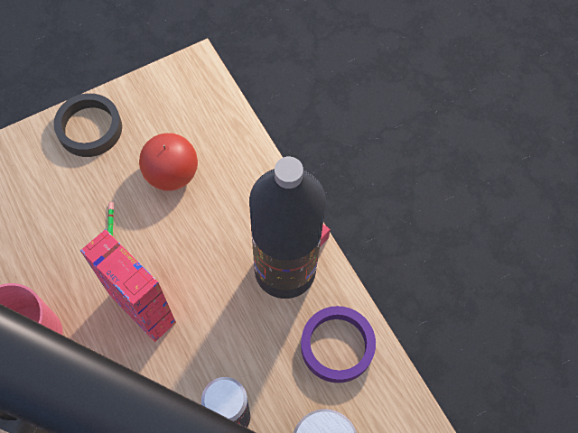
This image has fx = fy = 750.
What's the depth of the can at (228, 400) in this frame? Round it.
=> 87 centimetres
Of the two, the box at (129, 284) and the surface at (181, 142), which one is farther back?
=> the surface at (181, 142)
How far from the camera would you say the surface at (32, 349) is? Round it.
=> 35 centimetres
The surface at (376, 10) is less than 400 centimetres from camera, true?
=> yes
